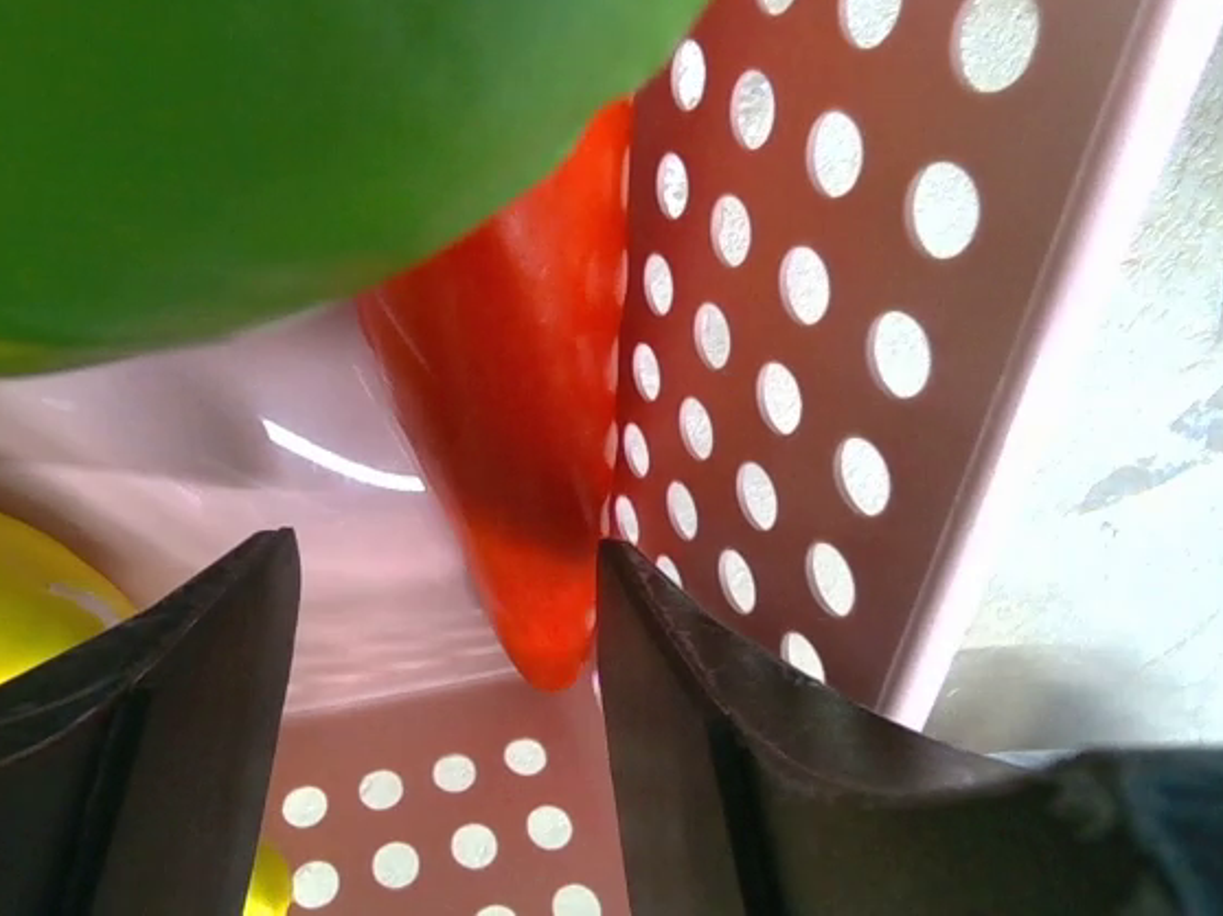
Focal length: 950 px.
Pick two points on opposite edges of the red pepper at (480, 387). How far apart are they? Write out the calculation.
Real span ~ 3.2 cm
Endpoints: (392, 381), (614, 397)
Apparent span = sqrt((614 - 392)**2 + (397 - 381)**2) = 223 px
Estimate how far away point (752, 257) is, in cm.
11.2
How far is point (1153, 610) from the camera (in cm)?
27.7
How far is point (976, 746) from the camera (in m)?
0.29
